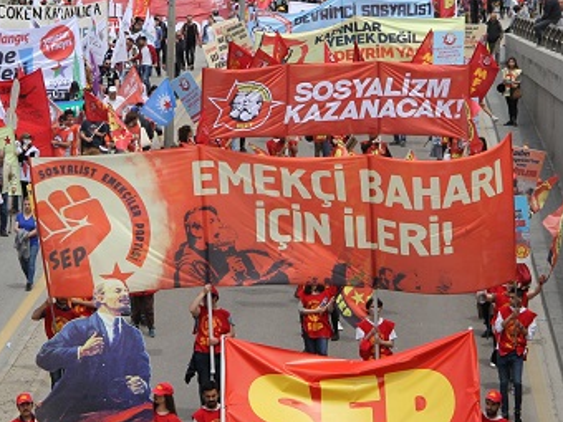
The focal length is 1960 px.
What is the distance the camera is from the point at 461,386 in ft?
53.2

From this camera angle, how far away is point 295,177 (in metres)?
18.4

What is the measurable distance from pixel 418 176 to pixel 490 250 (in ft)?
3.16

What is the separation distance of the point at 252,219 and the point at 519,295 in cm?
365

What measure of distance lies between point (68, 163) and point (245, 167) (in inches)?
65.5

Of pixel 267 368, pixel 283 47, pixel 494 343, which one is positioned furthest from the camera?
pixel 283 47

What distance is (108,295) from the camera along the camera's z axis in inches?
703

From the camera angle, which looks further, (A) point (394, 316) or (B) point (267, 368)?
(A) point (394, 316)

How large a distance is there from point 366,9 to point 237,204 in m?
25.8

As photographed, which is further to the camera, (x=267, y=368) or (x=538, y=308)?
(x=538, y=308)

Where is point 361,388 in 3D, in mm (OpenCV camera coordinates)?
(669, 1474, 16277)

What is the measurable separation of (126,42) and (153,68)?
6919 mm

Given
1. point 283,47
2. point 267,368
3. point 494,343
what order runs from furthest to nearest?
point 283,47 → point 494,343 → point 267,368

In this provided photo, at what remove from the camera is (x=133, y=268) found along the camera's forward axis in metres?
18.3

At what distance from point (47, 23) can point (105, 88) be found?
255cm

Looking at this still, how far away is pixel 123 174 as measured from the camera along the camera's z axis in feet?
60.2

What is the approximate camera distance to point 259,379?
53.9 ft

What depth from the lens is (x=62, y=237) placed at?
59.6 feet

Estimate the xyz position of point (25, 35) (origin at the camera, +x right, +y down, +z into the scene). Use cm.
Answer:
(-424, -291, 3238)

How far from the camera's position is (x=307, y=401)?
642 inches

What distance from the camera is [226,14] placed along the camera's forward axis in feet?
209

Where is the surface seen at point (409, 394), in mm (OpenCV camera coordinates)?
(1064, 1524, 16226)
